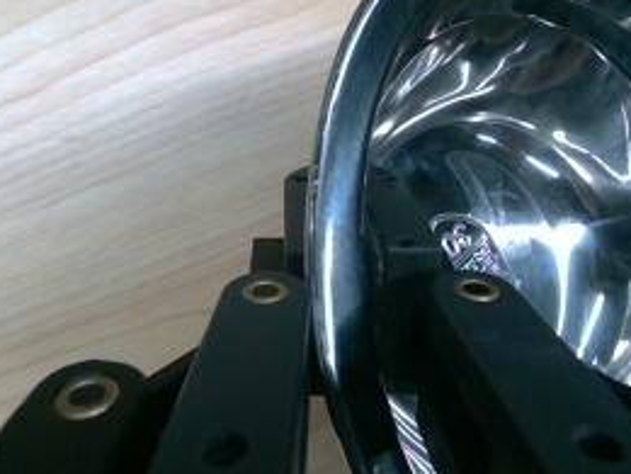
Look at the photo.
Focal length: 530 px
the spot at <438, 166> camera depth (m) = 0.150
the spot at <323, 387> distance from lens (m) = 0.081
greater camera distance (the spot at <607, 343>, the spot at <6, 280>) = spot at <607, 343>
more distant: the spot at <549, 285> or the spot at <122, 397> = spot at <549, 285>
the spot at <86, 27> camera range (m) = 0.158
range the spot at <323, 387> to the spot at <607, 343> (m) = 0.115
